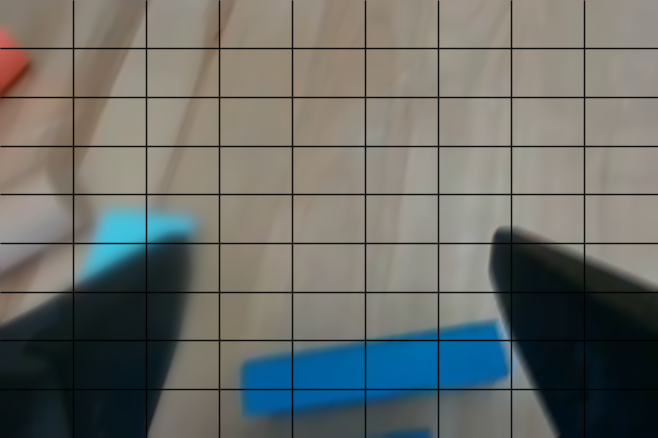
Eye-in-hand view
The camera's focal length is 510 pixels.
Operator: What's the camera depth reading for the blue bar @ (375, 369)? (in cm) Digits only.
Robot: 14.7
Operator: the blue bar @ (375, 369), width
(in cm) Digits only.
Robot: 1.7
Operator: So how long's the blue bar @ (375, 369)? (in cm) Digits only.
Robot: 7.6
